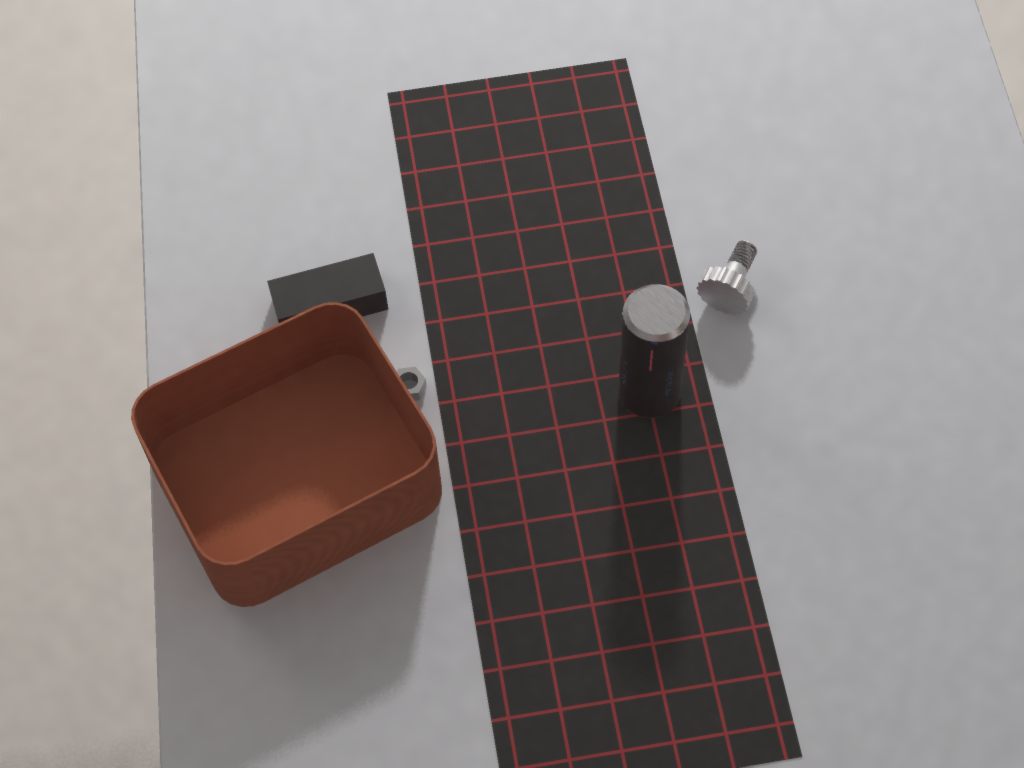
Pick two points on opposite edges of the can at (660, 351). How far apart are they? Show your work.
Physical size ~ 5.1 cm
Edge pixels: (621, 349), (685, 353)
Apparent size = sqrt((685 - 621)**2 + (353 - 349)**2) = 64 px
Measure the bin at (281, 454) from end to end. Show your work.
Physical size ~ 22.0 cm
Edge pixels: (174, 511), (407, 389)
Apparent size = sqrt((407 - 174)**2 + (511 - 389)**2) = 263 px
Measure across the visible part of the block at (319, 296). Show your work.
Physical size ~ 9.5 cm
Edge pixels: (275, 309), (381, 280)
Apparent size = sqrt((381 - 275)**2 + (309 - 280)**2) = 110 px
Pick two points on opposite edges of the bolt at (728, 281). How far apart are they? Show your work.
Physical size ~ 6.5 cm
Edge pixels: (715, 309), (749, 242)
Apparent size = sqrt((749 - 715)**2 + (309 - 242)**2) = 75 px
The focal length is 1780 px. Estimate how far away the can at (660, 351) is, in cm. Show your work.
Distance from the camera = focal length * physical size / apparent size = 1780 * 5.1 / 64 = 141.8 cm
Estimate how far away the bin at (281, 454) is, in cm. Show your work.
Distance from the camera = focal length * physical size / apparent size = 1780 * 22.0 / 263 = 148.9 cm
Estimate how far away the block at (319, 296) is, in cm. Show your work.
Distance from the camera = focal length * physical size / apparent size = 1780 * 9.5 / 110 = 153.7 cm
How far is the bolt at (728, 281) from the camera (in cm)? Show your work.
Distance from the camera = focal length * physical size / apparent size = 1780 * 6.5 / 75 = 154.3 cm
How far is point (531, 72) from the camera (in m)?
1.687
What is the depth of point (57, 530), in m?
2.200
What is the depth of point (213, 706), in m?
1.387
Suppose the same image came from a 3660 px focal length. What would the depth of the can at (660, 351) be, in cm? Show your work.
Distance from the camera = focal length * physical size / apparent size = 3660 * 5.1 / 64 = 291.7 cm
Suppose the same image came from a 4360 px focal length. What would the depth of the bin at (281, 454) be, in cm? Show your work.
Distance from the camera = focal length * physical size / apparent size = 4360 * 22.0 / 263 = 364.7 cm
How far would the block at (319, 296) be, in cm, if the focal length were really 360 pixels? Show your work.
Distance from the camera = focal length * physical size / apparent size = 360 * 9.5 / 110 = 31.1 cm
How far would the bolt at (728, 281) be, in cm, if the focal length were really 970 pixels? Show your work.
Distance from the camera = focal length * physical size / apparent size = 970 * 6.5 / 75 = 84.1 cm
